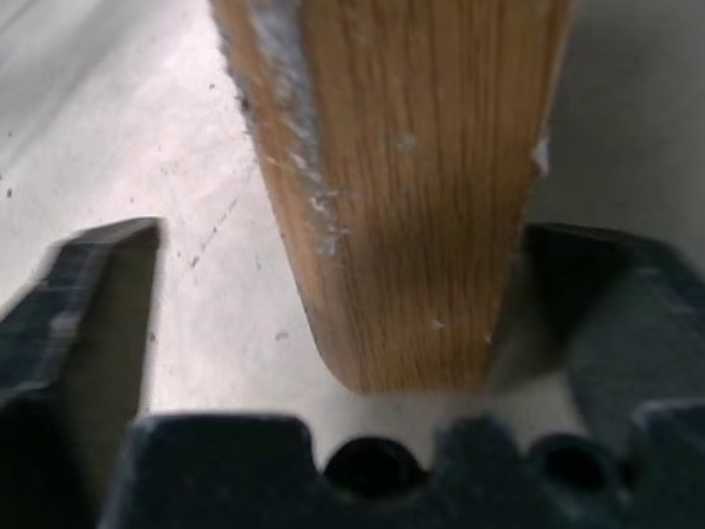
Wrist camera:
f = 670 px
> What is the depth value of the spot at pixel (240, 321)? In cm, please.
13.2 cm
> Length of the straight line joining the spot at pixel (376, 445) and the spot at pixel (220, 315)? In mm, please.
78 mm
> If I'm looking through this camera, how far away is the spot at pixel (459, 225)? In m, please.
0.072 m
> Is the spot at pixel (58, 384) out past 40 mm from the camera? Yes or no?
yes
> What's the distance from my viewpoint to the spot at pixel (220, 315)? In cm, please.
13.5 cm
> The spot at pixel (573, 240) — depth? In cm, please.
9.1 cm
